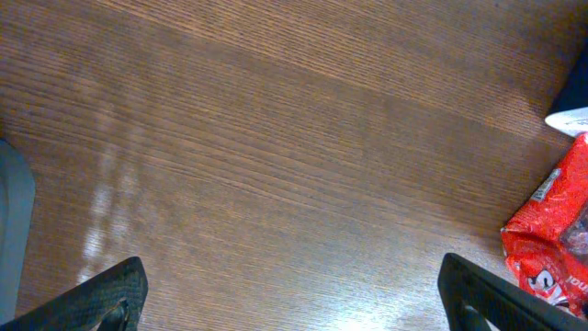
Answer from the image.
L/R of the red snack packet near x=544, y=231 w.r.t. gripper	right
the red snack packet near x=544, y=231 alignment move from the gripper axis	20 centimetres to the right; 8 centimetres down
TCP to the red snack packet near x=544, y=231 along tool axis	12 centimetres
